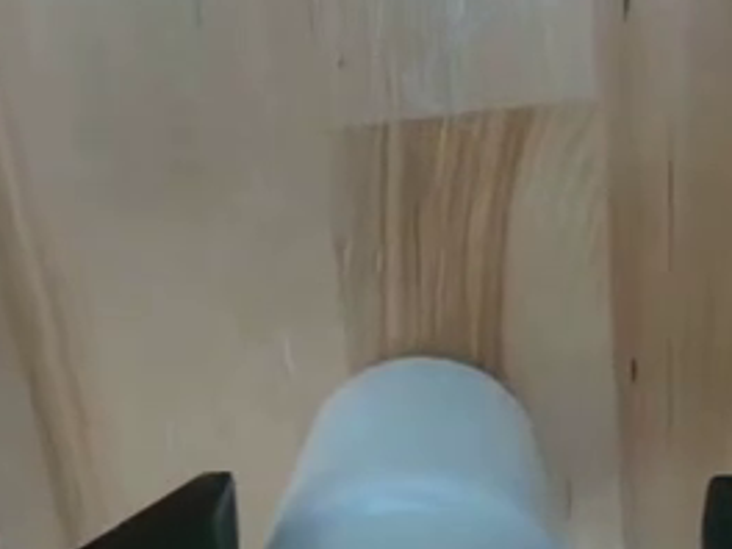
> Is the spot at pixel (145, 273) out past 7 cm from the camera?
Yep.
